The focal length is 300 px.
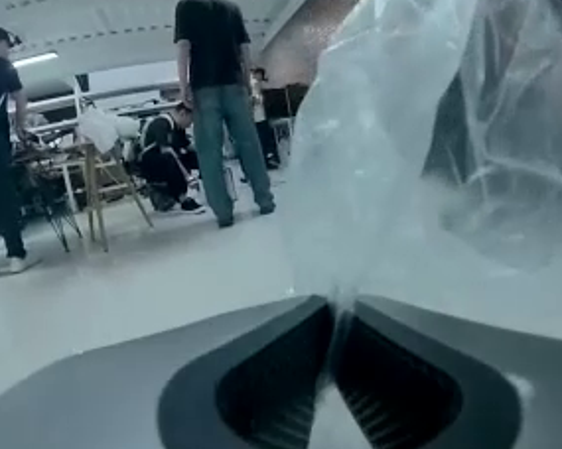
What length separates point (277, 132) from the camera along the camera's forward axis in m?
4.46

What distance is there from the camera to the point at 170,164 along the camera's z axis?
2.63m

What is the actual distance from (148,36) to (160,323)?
5.82 meters

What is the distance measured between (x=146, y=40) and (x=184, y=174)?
4.05 meters

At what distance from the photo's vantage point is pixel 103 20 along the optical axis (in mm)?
3877

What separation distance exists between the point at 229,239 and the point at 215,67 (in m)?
1.05

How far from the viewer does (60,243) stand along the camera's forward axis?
234.9 cm

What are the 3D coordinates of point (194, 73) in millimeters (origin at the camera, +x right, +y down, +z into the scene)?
(-574, -918, 1708)

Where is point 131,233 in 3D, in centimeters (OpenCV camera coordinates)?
(-115.1, 9.8, 227.6)

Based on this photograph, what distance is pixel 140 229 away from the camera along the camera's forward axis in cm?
236.7

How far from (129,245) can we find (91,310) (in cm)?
89.9

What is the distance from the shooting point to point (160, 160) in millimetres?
2611

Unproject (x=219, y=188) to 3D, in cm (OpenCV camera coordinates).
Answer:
(-39.0, -22.4, 190.1)

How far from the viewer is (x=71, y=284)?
1437 mm

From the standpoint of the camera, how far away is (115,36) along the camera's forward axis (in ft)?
15.11

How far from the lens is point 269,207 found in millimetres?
2100

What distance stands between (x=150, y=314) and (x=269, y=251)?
1.901 ft
